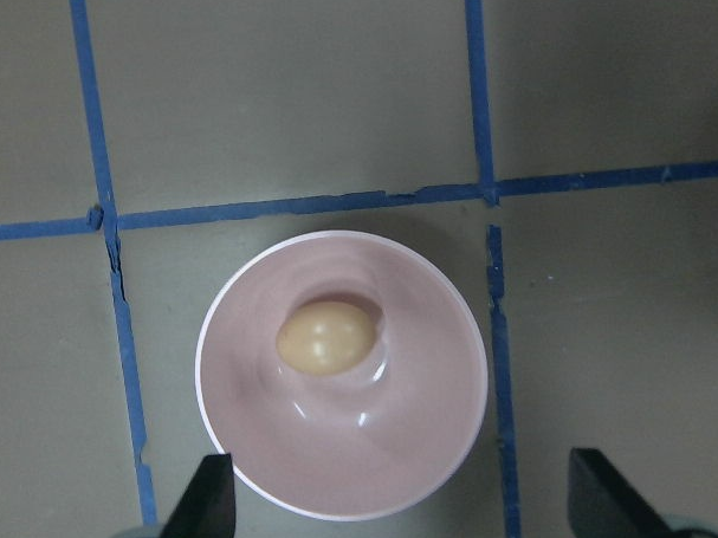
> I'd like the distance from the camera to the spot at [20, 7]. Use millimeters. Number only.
337
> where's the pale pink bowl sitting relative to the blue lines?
On the table, between the tape lines
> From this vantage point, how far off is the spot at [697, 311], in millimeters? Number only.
335
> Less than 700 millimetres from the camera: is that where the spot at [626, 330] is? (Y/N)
Y
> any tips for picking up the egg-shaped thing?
Grip gently, it may be fragile.
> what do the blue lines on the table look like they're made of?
They look like strips of blue adhesive tape.
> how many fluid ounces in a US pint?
16 fluid ounces
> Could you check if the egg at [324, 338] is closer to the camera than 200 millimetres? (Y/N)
N
